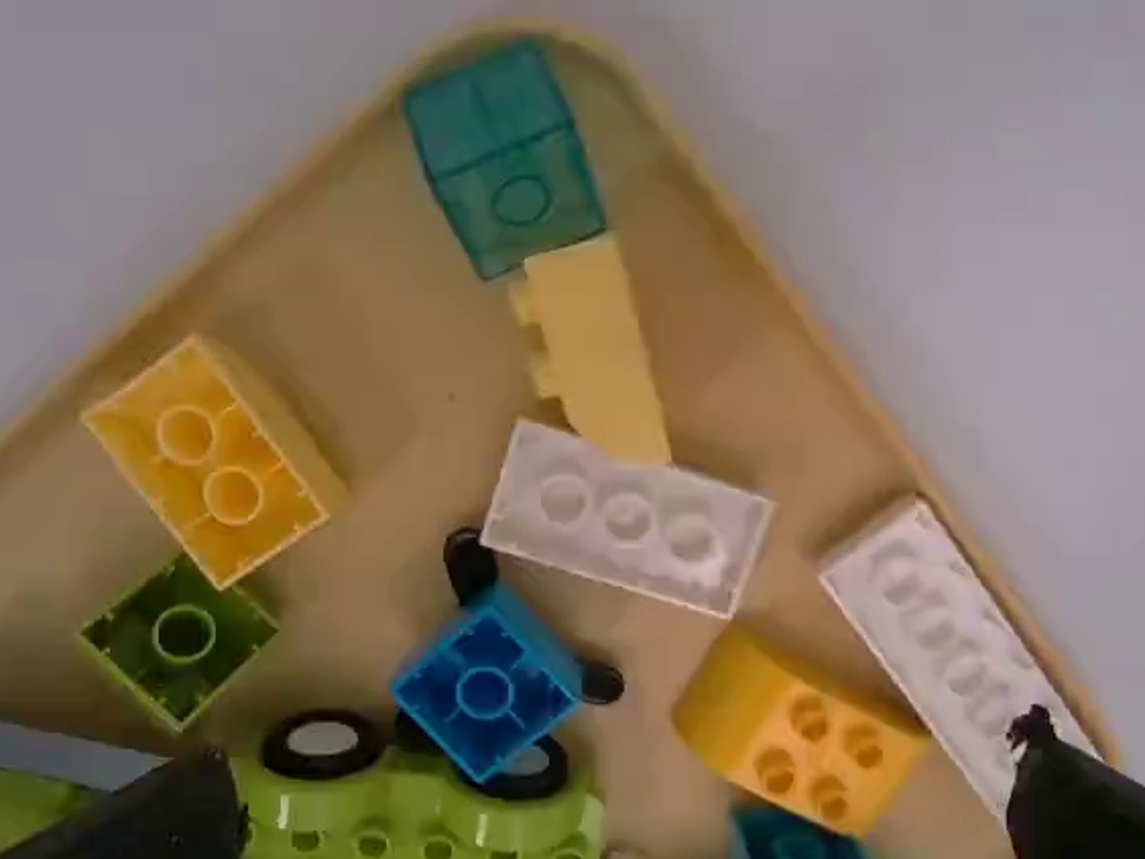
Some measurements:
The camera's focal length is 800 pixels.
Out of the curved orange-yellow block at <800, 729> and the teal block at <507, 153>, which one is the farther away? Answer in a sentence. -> The curved orange-yellow block is the more distant one.
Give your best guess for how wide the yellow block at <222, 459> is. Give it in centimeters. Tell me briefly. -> 4.9 cm, roughly.
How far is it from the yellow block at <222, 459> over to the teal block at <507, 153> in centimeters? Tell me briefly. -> Straight line: 9.2 cm.
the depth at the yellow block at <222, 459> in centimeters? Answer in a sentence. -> It's roughly 17.7 cm from the lens.
